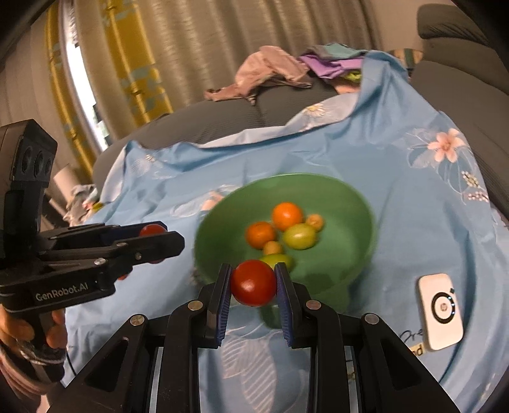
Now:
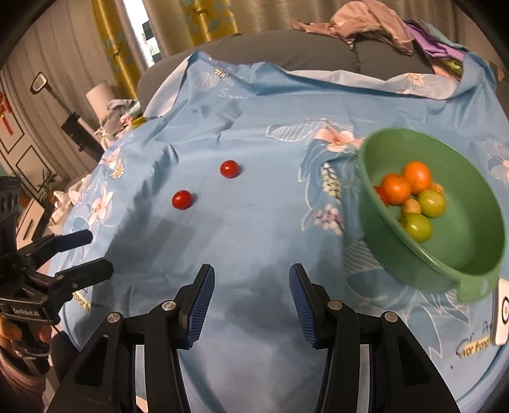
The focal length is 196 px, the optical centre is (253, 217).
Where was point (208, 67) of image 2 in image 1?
[141, 154]
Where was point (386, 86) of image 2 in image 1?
[287, 129]
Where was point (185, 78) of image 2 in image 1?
[125, 166]
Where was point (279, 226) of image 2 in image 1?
[173, 284]
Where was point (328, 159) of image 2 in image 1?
hidden
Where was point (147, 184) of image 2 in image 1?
hidden
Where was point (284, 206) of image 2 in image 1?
[179, 269]
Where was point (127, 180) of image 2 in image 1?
hidden
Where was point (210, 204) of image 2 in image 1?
[137, 274]
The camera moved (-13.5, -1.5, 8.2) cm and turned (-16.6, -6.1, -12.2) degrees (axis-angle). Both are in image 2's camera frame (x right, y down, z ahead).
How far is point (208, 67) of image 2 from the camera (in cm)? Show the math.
Same point in image 1: (141, 154)
Lens distortion: too large to triangulate
Depth ≈ 45.6 cm
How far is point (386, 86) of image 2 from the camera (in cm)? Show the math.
Same point in image 1: (287, 129)
Lens distortion: too large to triangulate
Depth ≈ 34.0 cm
